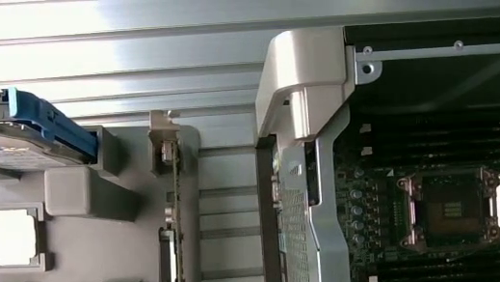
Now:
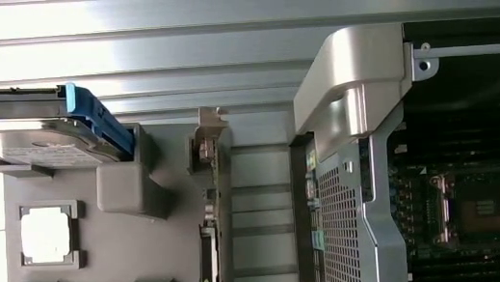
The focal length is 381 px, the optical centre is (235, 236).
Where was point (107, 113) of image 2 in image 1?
[61, 116]
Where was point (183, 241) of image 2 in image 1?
[150, 244]
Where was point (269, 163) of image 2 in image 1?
[237, 165]
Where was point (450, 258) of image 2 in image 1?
[418, 260]
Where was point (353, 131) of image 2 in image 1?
[297, 135]
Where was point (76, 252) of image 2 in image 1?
[43, 255]
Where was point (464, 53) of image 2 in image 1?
[407, 56]
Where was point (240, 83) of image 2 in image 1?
[208, 85]
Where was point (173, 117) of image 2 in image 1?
[141, 119]
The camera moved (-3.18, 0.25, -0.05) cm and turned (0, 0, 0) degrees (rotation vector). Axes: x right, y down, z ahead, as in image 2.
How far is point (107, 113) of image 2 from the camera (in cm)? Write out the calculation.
Match in image 1: (61, 116)
Lens distortion: small
With the camera's turn undone = (61, 116) rotated by (0, 0, 0) degrees = (61, 116)
Shift in x = 61 - 107 = -46 px
Pixels from centre = 61 - 235 = -174 px
Depth = (focal length * move right - pixels from centre * move ahead) / shift = (381 * (-3.18) - (-174) * (-0.05)) / (-46) = (-1211.58 - 8.7) / (-46) = -1220.28 / (-46) = 26.5 cm
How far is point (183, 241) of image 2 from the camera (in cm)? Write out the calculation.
Match in image 1: (150, 244)
Lens distortion: small
With the camera's turn undone = (150, 244) rotated by (0, 0, 0) degrees = (150, 244)
Shift in x = 150 - 183 = -33 px
Pixels from centre = 150 - 235 = -85 px
Depth = (focal length * move right - pixels from centre * move ahead) / shift = (381 * (-3.18) - (-85) * (-0.05)) / (-33) = (-1211.58 - 4.25) / (-33) = -1215.83 / (-33) = 36.8 cm
